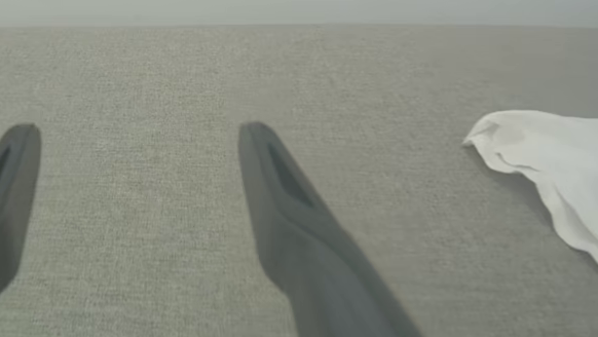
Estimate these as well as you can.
The actual distance between the surface at (576, 157) and the surface at (573, 115) is close to 6.8 cm.
The actual distance between the surface at (266, 108) and the surface at (334, 269) is close to 25.3 cm.
The actual distance between the surface at (9, 309) and the surface at (146, 48) is close to 24.9 cm.
From the lens, the surface at (428, 61) is about 39.5 cm away.
Of the surface at (146, 48) and the surface at (576, 157), the camera is farther from the surface at (146, 48).
The z-distance from the camera to the surface at (9, 309) is 19.3 cm.
From the lens, the surface at (266, 108) is about 32.2 cm away.
